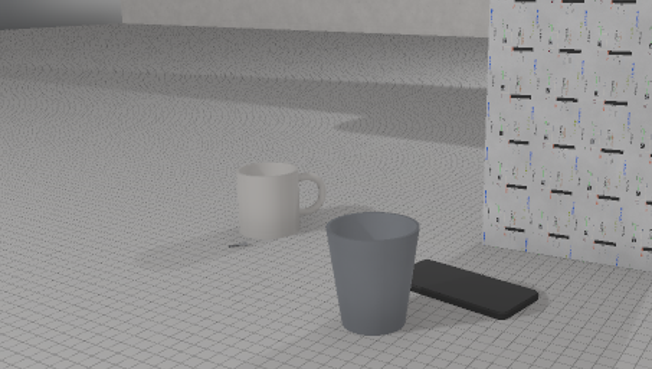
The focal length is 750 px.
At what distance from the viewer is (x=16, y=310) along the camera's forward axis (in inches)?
29.84

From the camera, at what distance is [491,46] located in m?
0.83

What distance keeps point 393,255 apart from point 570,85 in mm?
304

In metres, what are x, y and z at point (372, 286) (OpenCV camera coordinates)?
(0.041, 0.089, 0.653)

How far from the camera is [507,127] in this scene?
84.1cm

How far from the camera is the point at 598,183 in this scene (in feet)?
2.62

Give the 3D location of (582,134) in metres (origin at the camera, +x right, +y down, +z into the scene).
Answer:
(0.280, -0.054, 0.796)

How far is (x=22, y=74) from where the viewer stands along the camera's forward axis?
8.921ft

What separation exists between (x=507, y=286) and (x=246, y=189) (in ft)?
1.14

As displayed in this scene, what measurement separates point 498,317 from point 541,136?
0.23m

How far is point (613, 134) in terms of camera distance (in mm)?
778

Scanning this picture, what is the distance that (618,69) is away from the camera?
2.496ft

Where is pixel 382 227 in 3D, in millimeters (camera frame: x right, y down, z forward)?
(55, 41, 715)

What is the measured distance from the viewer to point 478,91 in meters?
2.15

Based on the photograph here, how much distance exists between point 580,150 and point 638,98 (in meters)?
0.08

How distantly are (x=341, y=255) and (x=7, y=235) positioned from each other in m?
0.53

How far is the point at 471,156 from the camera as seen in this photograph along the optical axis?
4.435ft
